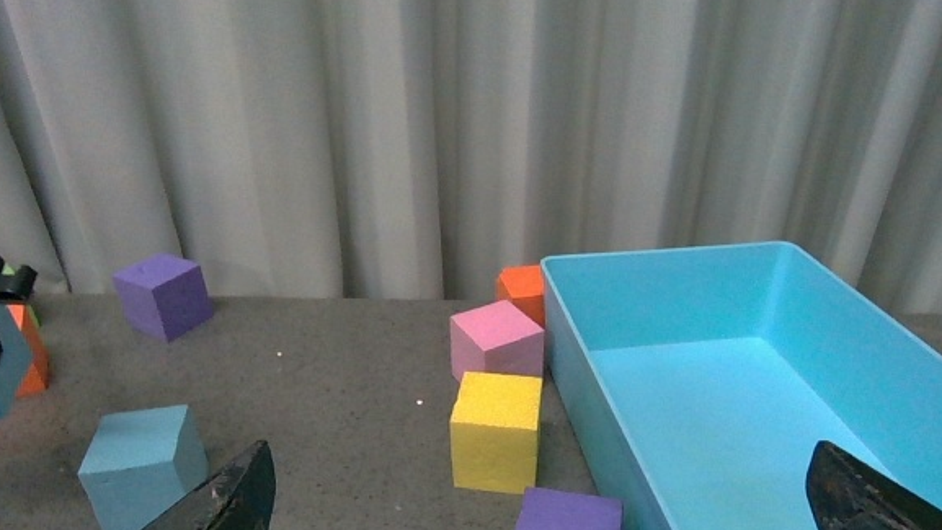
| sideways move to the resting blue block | left by 0.216 m |
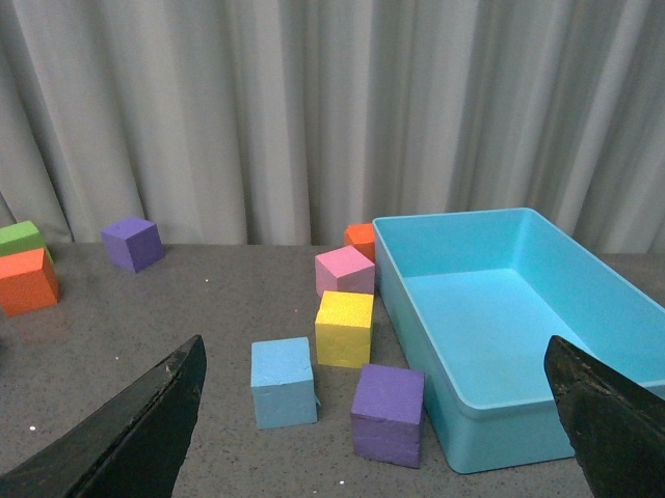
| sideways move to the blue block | left by 0.054 m |
